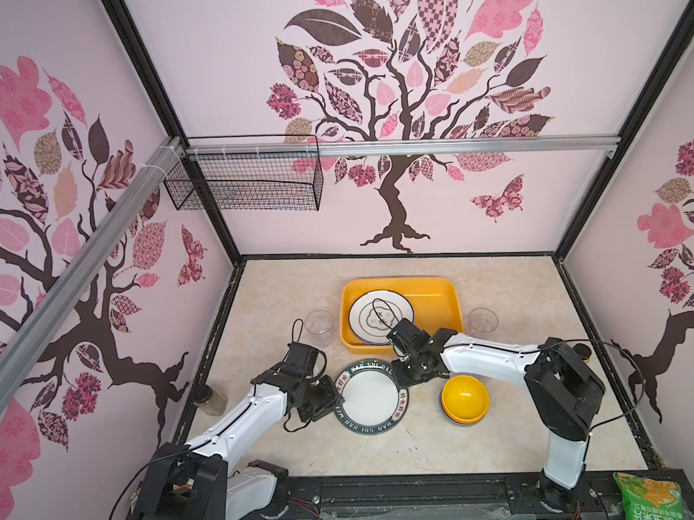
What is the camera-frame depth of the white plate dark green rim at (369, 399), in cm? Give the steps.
Actual size ≈ 19.8 cm
Edge pixels: (350, 366), (388, 432)
Size in the image = √((388 − 350)² + (432 − 366)²) = 76 px
Focal length ≈ 340 px
Depth = focal length × actual size / size in the image = 340 × 19.8 / 76 = 88.6 cm
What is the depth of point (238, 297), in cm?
113.0
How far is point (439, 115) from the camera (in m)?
0.902
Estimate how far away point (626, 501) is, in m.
0.730
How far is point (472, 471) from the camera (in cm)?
80.2
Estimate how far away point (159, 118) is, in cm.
85.5
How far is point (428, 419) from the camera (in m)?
0.875
